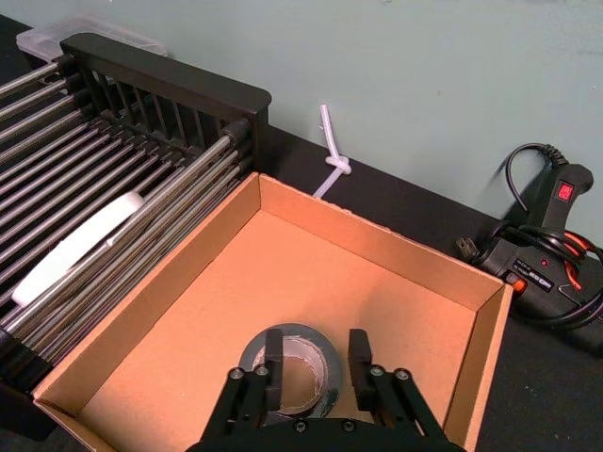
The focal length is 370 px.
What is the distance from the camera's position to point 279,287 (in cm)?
27.2

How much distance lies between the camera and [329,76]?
0.337m

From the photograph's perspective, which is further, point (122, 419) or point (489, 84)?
point (489, 84)

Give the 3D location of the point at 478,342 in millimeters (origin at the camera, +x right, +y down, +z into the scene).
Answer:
(109, 70, 232)

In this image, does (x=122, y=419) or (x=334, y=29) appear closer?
(x=122, y=419)

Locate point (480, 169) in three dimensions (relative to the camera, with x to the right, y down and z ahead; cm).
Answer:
(15.0, -5.2, 31.4)

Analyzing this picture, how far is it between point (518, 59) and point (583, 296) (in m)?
0.171

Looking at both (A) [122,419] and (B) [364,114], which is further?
(B) [364,114]

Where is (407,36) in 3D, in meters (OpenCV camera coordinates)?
(0.078, -0.147, 0.278)

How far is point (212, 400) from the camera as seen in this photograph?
22.1cm

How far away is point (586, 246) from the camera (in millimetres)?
251

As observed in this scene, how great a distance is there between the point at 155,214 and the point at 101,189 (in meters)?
0.134

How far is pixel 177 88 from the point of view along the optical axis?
0.291 meters

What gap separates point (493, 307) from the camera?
0.771ft

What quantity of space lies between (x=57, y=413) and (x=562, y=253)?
0.307m

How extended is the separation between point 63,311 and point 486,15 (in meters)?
0.310

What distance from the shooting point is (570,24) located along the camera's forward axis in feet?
0.730

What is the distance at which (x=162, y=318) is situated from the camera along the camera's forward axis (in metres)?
0.254

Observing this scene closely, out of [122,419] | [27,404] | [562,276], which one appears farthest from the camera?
[562,276]

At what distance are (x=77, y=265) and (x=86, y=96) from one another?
25.1 centimetres

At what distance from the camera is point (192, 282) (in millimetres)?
273

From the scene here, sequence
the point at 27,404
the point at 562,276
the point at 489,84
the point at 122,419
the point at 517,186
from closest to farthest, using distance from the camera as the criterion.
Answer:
the point at 27,404
the point at 122,419
the point at 562,276
the point at 489,84
the point at 517,186

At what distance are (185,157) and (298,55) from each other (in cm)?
14.2
